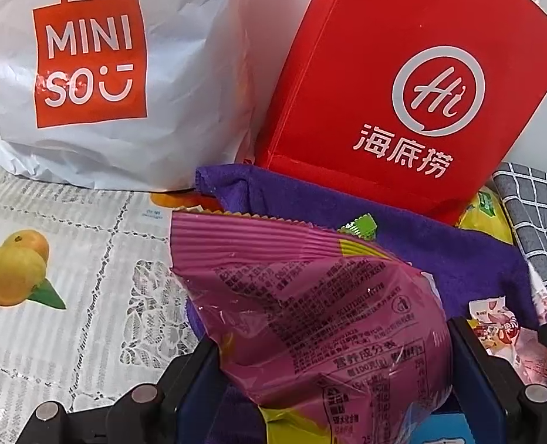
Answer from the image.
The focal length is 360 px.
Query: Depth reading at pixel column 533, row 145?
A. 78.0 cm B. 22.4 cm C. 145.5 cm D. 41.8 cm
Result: D. 41.8 cm
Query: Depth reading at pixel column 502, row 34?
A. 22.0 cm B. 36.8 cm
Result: A. 22.0 cm
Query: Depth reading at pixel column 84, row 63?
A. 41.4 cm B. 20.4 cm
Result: B. 20.4 cm
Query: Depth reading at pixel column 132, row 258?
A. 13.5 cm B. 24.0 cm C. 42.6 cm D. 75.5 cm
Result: B. 24.0 cm
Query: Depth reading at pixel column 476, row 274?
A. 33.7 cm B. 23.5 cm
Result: A. 33.7 cm
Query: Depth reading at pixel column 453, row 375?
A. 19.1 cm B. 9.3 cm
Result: B. 9.3 cm
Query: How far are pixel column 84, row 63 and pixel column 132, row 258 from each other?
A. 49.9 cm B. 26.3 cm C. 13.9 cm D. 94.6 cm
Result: C. 13.9 cm
